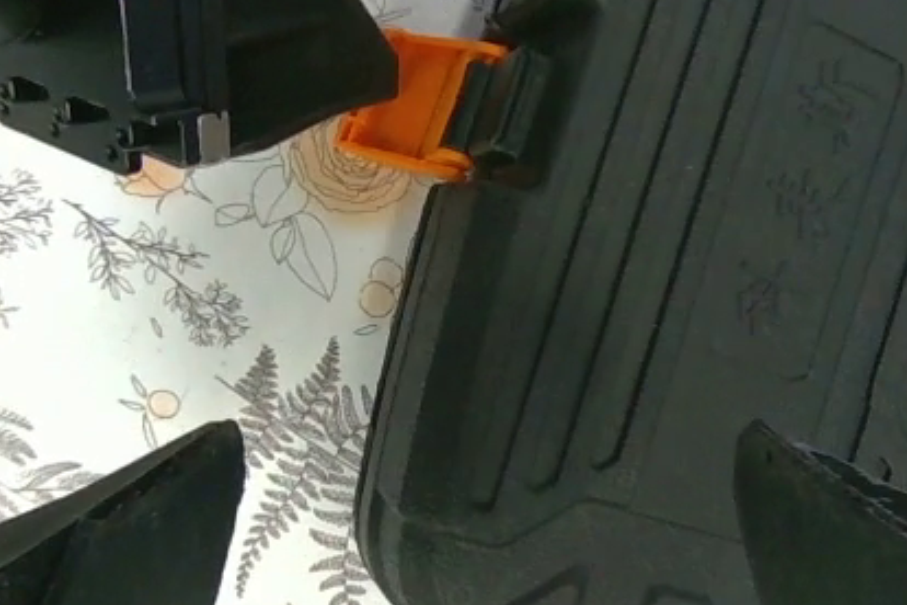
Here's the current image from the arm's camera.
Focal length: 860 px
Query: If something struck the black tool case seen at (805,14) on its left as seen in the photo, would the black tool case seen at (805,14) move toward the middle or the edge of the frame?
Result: the edge
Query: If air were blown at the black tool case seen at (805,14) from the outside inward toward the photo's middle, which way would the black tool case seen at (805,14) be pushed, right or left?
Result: left
